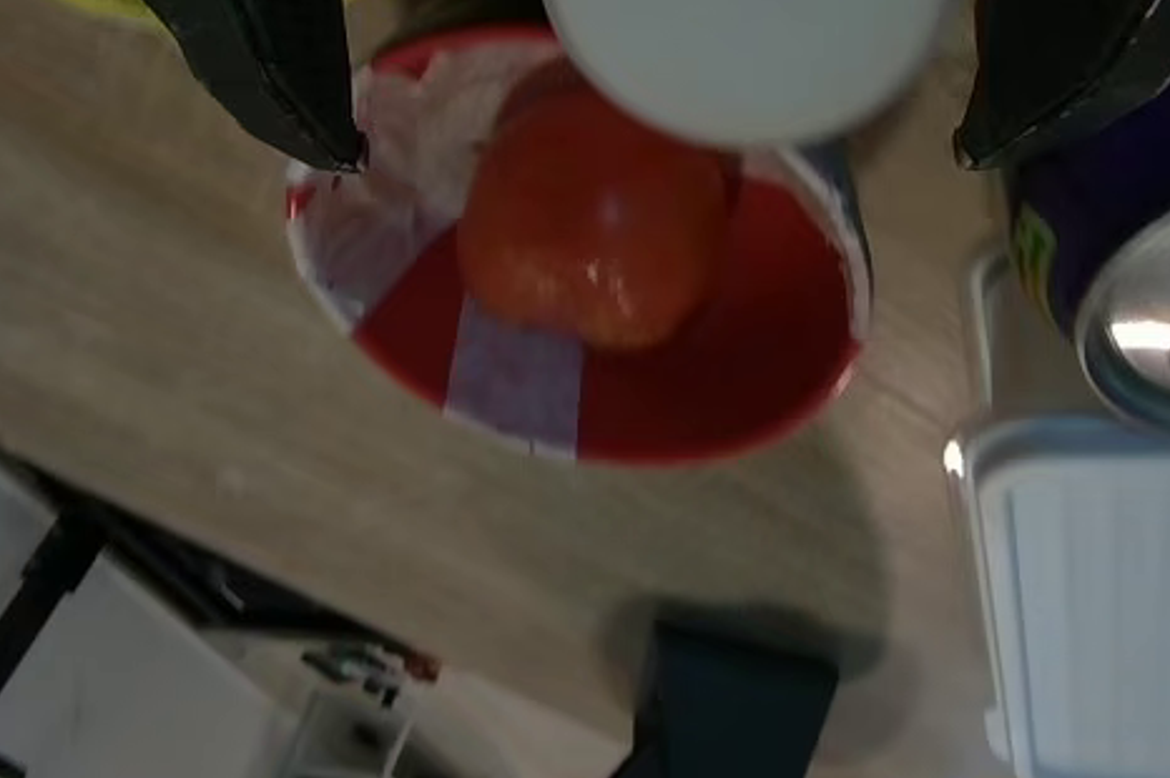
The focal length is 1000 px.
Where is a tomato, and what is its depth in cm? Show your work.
Position in the image: (591, 224)
Edge pixels: (475, 158), (717, 279)
Size in pixels = sqrt((717 - 475)**2 + (279 - 158)**2) = 271 px
True size ~ 6.7 cm
Depth = focal length * true size / size in pixels = 1000 * 6.7 / 271 = 24.7 cm
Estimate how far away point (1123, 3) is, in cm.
8.0
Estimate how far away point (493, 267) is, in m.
0.25
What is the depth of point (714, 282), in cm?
25.1
